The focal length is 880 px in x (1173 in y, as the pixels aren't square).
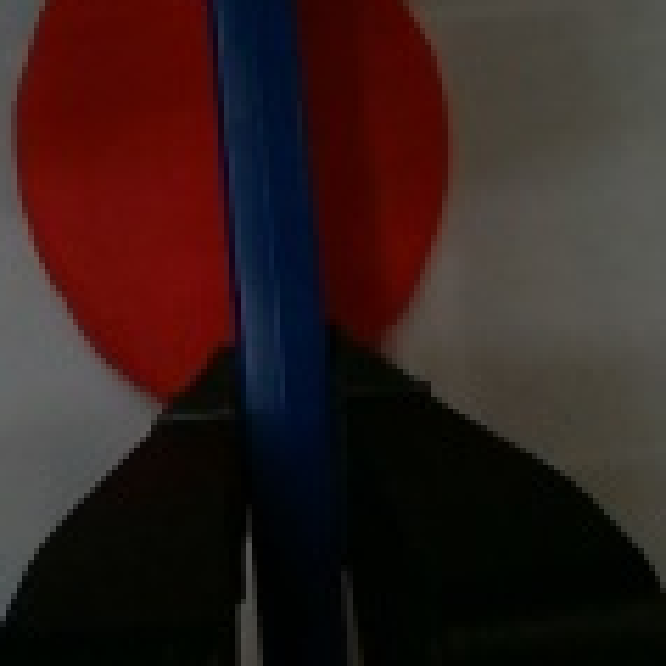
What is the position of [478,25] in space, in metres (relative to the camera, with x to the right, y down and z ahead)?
(0.034, -0.055, 0.207)

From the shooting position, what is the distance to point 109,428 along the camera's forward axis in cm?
17.9

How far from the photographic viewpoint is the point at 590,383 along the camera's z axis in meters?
0.198

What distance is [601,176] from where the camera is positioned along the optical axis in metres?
0.206

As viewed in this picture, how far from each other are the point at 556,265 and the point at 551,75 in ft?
0.115

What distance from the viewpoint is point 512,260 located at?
0.654 feet

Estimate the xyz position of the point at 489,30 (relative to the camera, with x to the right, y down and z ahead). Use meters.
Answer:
(0.037, -0.054, 0.208)

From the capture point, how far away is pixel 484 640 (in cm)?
7.5

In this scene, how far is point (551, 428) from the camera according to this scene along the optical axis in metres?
0.194

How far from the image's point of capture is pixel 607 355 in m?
0.199

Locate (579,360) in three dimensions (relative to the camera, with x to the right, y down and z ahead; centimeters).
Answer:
(5.4, 0.4, 19.8)

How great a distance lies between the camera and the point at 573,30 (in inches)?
8.32

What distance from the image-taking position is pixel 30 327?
180mm
